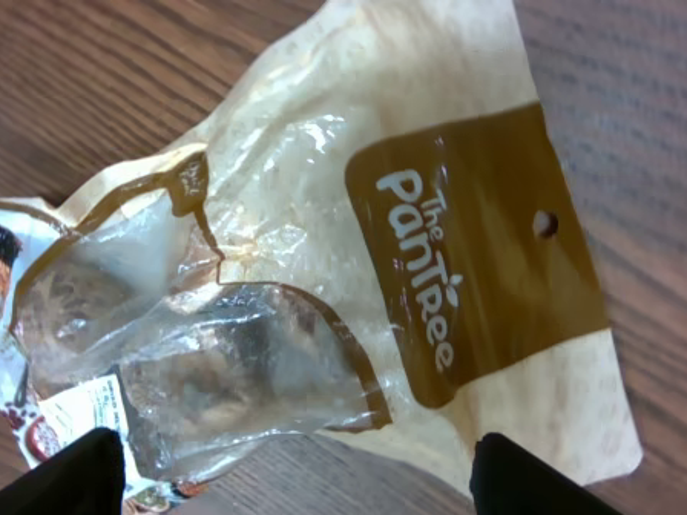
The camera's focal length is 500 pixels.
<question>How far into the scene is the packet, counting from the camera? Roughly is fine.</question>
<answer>~15cm</answer>
